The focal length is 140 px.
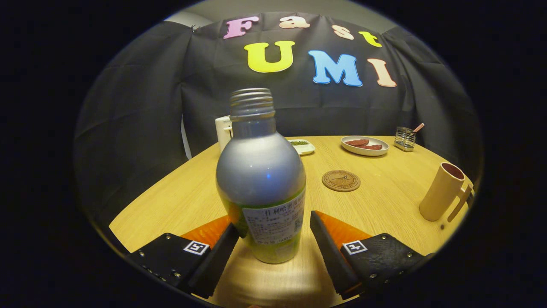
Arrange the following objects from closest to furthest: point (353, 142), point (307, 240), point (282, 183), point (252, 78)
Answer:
point (282, 183) → point (307, 240) → point (353, 142) → point (252, 78)

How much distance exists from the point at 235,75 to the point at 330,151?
69.1 centimetres

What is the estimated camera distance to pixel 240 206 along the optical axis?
77mm

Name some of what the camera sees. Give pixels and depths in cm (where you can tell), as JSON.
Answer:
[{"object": "small white dish", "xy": [306, 149], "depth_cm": 47.0}, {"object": "oval plate", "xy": [375, 151], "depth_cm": 37.1}, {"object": "wooden table", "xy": [171, 201], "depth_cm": 21.6}, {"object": "bottle", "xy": [261, 179], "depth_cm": 7.4}, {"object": "small wire holder", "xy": [404, 139]}, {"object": "tall beige cup", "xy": [440, 192]}]

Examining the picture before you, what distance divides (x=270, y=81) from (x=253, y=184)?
0.758 meters

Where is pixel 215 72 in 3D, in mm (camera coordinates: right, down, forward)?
(-377, -581, 622)

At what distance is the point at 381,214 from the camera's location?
0.159 meters

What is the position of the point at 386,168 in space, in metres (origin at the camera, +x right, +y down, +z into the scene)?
(0.323, 0.041, 0.308)

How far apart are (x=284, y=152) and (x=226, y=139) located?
34.6cm

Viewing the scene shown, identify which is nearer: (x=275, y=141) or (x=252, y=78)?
(x=275, y=141)

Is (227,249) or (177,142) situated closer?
(227,249)

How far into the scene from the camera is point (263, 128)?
0.082 m

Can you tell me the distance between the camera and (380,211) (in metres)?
0.169

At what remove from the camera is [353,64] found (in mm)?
557

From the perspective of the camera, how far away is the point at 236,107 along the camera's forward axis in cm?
7.7

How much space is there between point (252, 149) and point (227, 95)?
0.778m

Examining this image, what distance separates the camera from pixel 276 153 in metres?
0.082

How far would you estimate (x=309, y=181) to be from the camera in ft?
0.951
